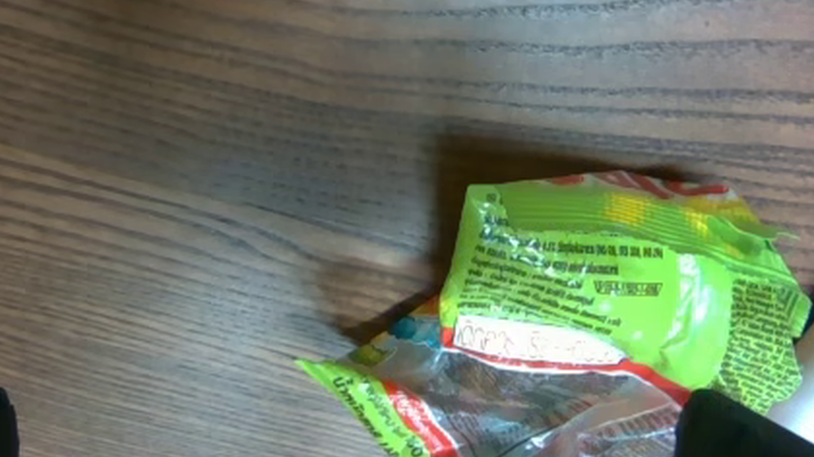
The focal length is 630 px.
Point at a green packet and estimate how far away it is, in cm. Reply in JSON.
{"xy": [621, 275], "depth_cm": 16.1}
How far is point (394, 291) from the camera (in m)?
0.226
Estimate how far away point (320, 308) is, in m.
0.231
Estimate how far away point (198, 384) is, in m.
0.250
